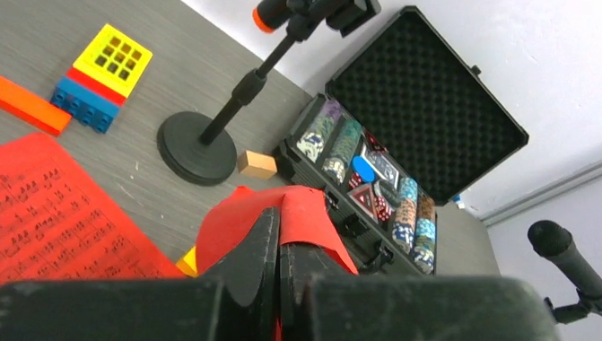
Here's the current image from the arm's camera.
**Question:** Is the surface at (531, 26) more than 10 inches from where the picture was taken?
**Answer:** yes

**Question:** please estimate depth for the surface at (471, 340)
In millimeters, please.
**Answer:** 31 millimeters

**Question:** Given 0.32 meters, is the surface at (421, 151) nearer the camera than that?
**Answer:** no

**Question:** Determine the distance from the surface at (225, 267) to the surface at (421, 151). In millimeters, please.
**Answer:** 716 millimeters

